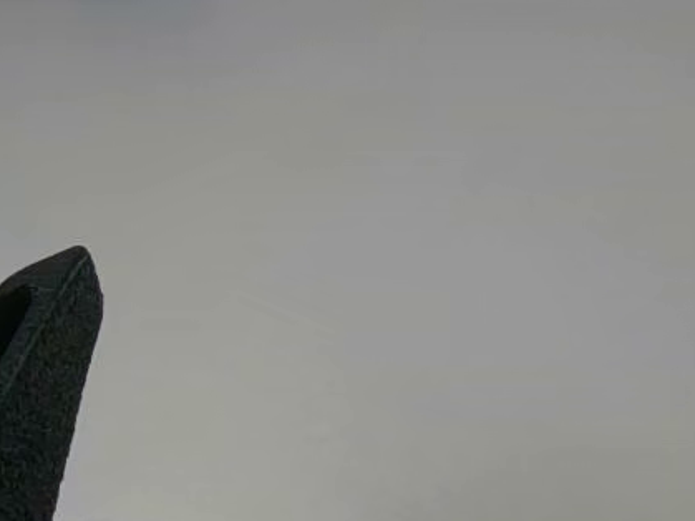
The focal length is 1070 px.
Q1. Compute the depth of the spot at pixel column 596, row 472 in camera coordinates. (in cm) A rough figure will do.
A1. about 26 cm

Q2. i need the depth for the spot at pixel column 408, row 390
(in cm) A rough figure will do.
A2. about 29 cm

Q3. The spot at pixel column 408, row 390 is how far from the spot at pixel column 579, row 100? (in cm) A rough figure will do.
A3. about 15 cm

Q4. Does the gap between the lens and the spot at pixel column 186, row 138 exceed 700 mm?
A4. no

